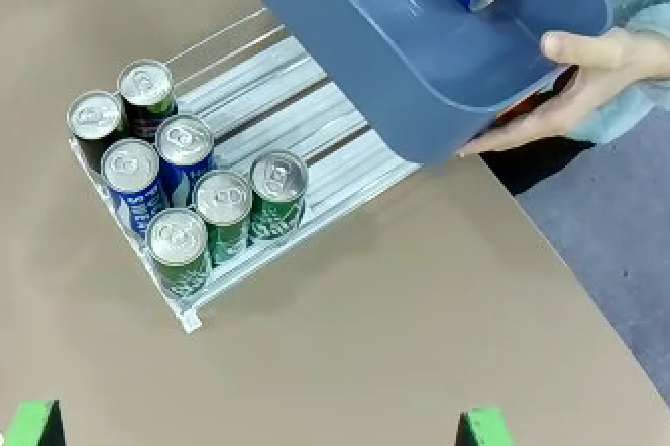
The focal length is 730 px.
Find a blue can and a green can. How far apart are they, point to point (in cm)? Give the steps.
Blue can: at (132, 166), depth ≈ 62.7 cm
Green can: at (279, 176), depth ≈ 62.9 cm
Offset across the image ≈ 12.8 cm
Depth offset = 62.9 - 62.7 = 0.2 cm
Total distance = √(offset across the image² + depth offset²) = √(12.8² + 0.2²) = 12.8 cm
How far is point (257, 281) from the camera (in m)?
0.739
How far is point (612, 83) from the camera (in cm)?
51.8
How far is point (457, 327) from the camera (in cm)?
72.2
